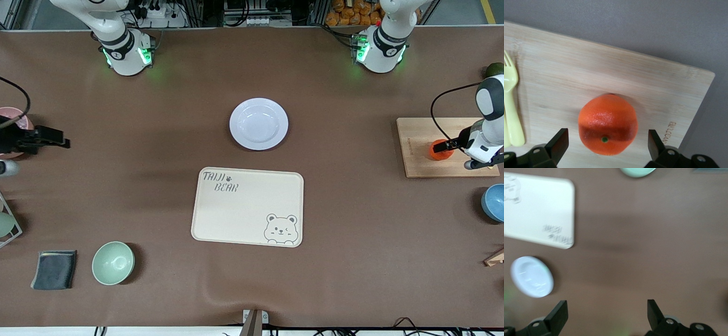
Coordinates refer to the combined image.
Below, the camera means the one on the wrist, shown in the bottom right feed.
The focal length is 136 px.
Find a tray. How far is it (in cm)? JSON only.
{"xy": [535, 210], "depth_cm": 56.4}
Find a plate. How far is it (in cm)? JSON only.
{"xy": [532, 276], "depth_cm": 68.7}
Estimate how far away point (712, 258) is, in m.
0.463
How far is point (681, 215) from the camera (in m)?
0.444
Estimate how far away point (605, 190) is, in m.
0.477
